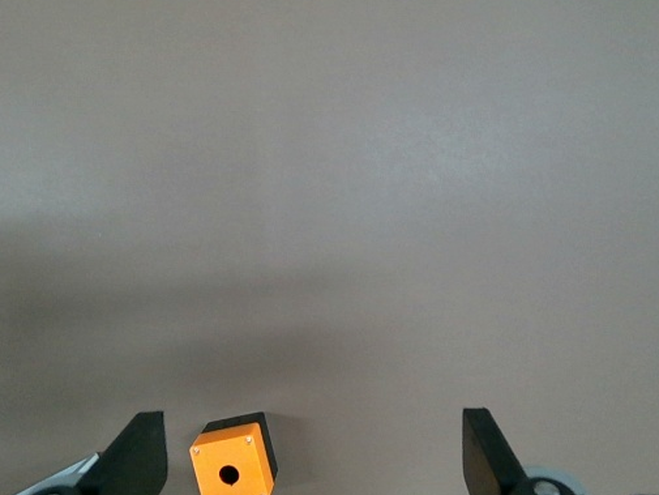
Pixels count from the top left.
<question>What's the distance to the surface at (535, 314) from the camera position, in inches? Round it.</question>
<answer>The surface at (535, 314) appears at a camera distance of 23 inches.</answer>
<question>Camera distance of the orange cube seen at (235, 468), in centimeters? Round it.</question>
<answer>Looking through the camera, the orange cube seen at (235, 468) is about 55 centimeters away.</answer>
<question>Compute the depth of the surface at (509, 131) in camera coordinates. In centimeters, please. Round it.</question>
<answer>Measured from the camera, the surface at (509, 131) is 56 centimeters away.</answer>
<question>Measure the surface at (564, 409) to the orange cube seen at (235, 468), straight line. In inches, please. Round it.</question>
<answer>The orange cube seen at (235, 468) lies at a distance from the surface at (564, 409) of about 15 inches.</answer>
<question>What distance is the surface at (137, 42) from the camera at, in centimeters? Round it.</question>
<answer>The surface at (137, 42) lies at roughly 58 centimeters from the camera.</answer>
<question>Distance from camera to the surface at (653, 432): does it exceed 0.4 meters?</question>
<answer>yes</answer>
